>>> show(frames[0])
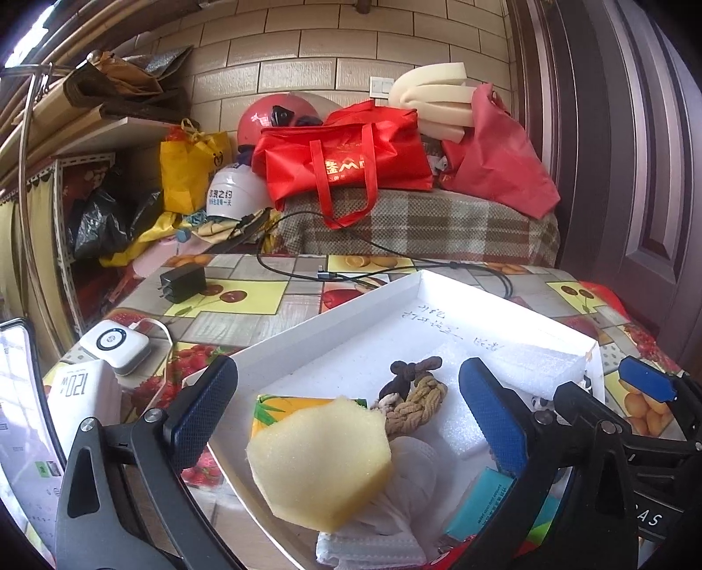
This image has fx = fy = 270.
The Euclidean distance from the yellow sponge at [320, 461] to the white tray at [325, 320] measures 148 mm.
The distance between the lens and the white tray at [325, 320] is 237 mm.
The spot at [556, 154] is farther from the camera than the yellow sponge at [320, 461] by 457 mm.
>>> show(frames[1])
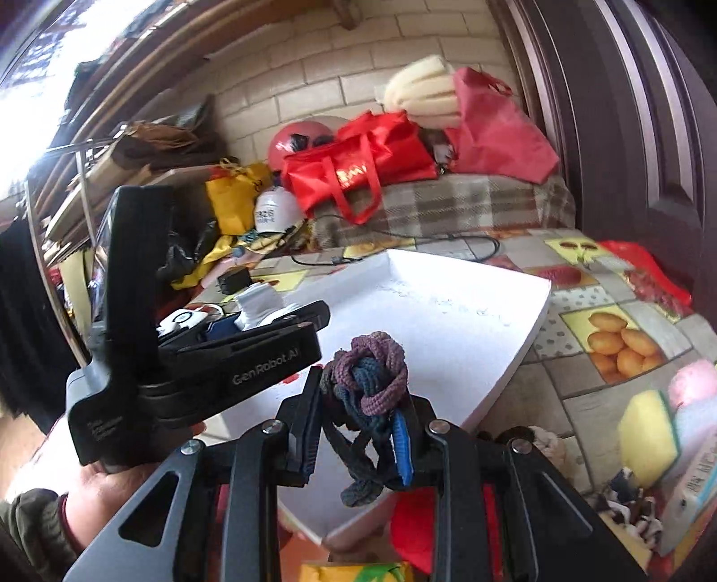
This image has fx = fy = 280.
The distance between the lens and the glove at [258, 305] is 206 mm.
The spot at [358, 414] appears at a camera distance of 92 mm.
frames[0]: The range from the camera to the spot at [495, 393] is 78 mm.
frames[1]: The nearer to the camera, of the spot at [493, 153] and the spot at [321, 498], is the spot at [321, 498].
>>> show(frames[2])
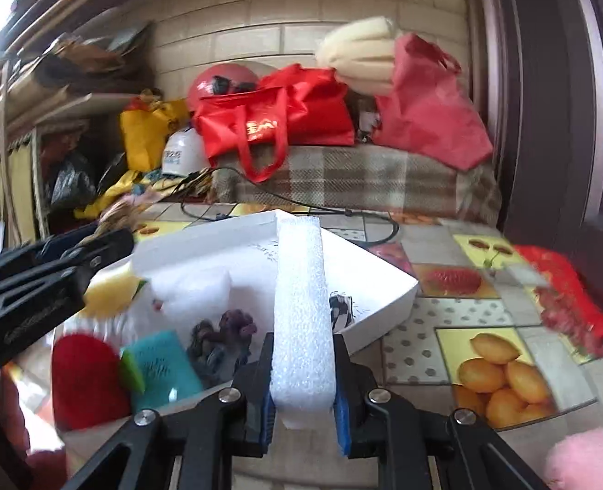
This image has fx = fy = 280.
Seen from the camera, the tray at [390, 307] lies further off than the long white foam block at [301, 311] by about 117 mm.
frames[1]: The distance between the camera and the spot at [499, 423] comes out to 164 mm.
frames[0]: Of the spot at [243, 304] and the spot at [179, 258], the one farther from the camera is the spot at [179, 258].
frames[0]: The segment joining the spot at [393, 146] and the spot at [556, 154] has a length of 535 mm.
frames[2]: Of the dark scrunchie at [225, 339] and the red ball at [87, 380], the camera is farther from the dark scrunchie.
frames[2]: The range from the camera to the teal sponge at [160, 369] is 152 mm.
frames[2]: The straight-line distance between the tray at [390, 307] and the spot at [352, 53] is 677 mm.
